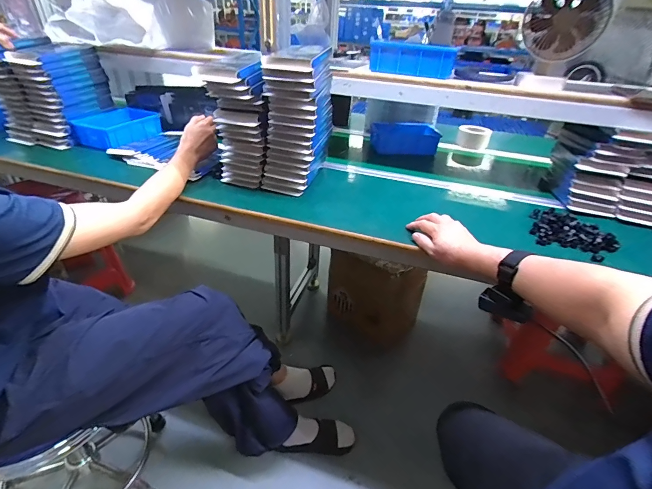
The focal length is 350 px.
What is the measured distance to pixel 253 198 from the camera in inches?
29.93

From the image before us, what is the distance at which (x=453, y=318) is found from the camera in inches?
52.97

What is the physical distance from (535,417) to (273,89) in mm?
1245

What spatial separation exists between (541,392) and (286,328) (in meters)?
0.861

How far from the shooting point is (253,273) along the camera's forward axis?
222.8cm

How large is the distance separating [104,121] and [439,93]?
0.911m

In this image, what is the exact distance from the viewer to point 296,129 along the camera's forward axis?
2.273 ft

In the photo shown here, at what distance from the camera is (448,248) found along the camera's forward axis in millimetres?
572

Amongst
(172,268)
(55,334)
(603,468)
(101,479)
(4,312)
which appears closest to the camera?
(603,468)

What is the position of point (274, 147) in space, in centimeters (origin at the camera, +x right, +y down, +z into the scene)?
(-10.9, -20.3, 72.6)

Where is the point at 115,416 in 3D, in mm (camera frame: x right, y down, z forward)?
(-402, 329, 663)

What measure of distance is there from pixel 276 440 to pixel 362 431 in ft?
0.903

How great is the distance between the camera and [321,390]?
1.091 m

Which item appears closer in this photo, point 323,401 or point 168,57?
point 168,57

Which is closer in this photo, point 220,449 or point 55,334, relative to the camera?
point 55,334

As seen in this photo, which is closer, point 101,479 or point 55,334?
point 55,334

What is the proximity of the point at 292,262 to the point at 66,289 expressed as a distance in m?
0.867

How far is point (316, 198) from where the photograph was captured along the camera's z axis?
775 mm

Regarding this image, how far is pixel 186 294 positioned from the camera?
2.387 feet

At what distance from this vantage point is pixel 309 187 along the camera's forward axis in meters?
0.783

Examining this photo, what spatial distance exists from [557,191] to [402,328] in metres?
0.684

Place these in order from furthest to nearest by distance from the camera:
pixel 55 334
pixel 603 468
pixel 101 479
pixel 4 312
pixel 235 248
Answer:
1. pixel 235 248
2. pixel 101 479
3. pixel 55 334
4. pixel 4 312
5. pixel 603 468

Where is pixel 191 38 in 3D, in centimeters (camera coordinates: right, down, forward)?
(-41.9, -63.9, 107.7)
